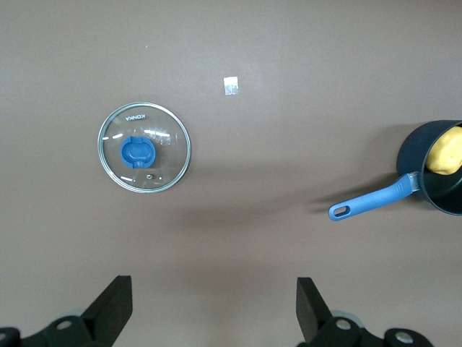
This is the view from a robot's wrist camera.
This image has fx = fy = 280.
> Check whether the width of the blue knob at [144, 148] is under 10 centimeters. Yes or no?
yes
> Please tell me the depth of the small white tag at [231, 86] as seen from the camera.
50.4 centimeters
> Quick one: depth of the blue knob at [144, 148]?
47.7 centimeters
